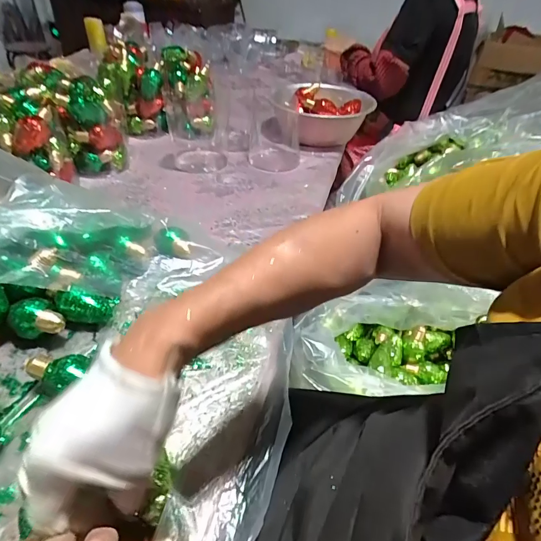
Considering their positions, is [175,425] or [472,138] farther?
[472,138]

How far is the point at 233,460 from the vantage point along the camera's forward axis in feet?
1.260

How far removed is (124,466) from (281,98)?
980mm

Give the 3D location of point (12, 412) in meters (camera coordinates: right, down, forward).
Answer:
(-0.280, 0.154, 0.408)

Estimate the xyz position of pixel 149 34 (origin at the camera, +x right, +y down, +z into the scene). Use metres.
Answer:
(-0.511, -0.996, 1.589)

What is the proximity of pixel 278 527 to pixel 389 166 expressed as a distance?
96.9cm

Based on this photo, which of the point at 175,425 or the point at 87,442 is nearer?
the point at 87,442

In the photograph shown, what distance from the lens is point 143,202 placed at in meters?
0.754

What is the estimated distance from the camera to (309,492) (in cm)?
29.7

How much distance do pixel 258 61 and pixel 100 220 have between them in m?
1.405

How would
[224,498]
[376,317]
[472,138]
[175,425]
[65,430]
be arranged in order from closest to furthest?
[65,430] → [224,498] → [175,425] → [376,317] → [472,138]

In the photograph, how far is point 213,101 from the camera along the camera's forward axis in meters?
0.964

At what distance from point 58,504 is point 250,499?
7.89 inches

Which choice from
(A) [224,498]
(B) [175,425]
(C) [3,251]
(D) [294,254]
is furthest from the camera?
(C) [3,251]

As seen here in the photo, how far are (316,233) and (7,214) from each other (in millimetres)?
401

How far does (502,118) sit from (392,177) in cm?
34.4

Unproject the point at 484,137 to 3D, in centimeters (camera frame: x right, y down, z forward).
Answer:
(58.4, -36.2, 102.6)

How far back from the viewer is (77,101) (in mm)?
748

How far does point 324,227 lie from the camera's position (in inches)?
11.20

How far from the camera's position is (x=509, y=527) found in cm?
15.0

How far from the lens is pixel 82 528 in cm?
22.4

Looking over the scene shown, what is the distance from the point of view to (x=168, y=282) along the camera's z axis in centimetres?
53.4

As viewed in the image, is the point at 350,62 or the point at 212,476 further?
the point at 350,62
